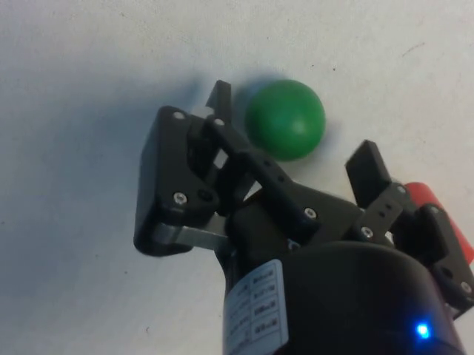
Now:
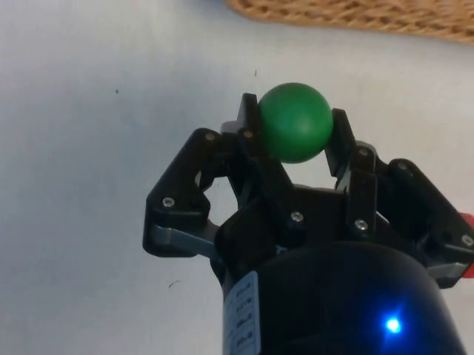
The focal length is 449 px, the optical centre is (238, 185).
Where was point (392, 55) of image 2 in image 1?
out of view
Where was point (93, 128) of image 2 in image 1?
out of view
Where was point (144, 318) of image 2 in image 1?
[122, 259]
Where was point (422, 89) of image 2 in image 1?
out of view
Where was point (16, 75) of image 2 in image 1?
out of view
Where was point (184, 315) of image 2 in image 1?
[184, 268]
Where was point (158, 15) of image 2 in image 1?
out of view
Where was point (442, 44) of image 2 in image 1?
out of view
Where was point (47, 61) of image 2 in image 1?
out of view
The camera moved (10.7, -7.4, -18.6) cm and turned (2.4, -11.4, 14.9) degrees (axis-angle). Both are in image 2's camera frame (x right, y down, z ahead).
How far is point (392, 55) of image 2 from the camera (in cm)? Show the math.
Match in image 1: out of view, so can't triangulate
Depth by eye ≈ 37.2 cm
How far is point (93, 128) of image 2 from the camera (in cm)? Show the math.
Match in image 1: out of view, so can't triangulate
Depth by eye ≈ 38.5 cm
